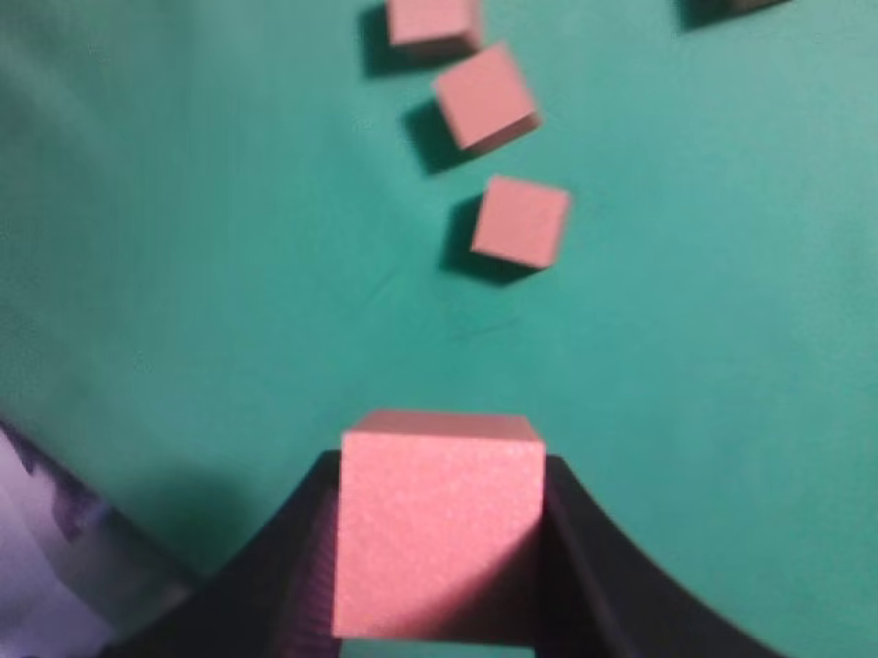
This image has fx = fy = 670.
Does the small reddish-pink solid block located at (x=441, y=501) miss out on being the less distant of it and the pink cube located at (x=486, y=102) from the lens?
A) no
B) yes
A

Someone says the small reddish-pink solid block located at (x=441, y=501) is farther from the camera than the pink cube located at (x=486, y=102). Are they right?
A) no
B) yes
A

